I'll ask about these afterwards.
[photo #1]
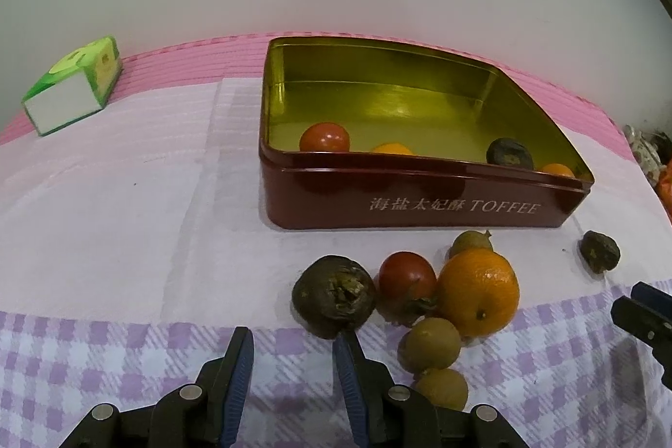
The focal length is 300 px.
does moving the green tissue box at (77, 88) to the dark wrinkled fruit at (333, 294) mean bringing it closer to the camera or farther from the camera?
Closer.
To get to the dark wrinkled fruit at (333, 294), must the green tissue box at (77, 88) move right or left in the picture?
Right.
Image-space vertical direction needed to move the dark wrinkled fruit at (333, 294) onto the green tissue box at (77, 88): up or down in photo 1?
Up.
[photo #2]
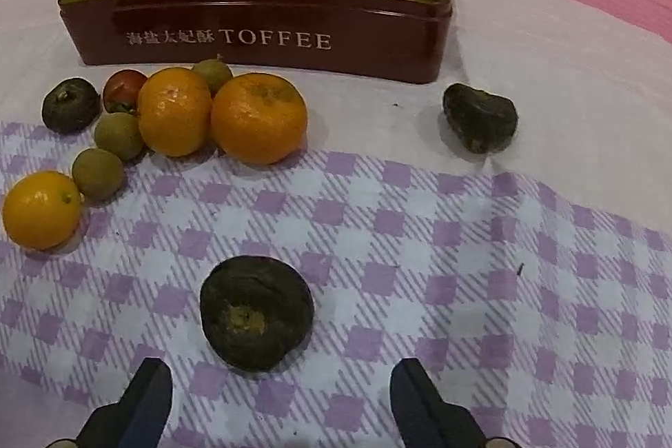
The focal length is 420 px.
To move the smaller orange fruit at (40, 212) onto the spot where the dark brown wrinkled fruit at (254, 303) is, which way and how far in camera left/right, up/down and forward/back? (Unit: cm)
9.2 cm to the right; 3.3 cm down; 2.5 cm back.
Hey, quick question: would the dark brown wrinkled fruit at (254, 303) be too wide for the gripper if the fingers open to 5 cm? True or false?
False.
